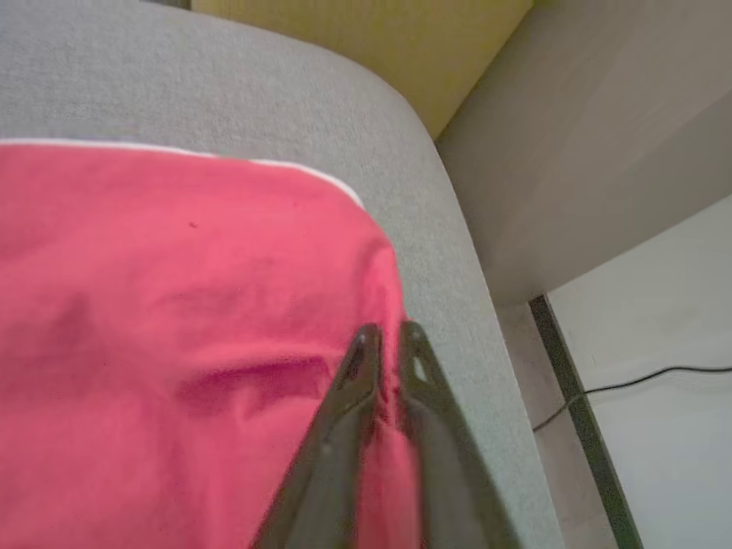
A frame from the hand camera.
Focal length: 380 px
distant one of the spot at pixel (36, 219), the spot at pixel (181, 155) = the spot at pixel (181, 155)
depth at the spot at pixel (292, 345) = 14 centimetres
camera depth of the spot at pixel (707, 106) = 28 centimetres
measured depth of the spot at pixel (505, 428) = 20 centimetres
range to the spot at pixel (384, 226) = 23 centimetres
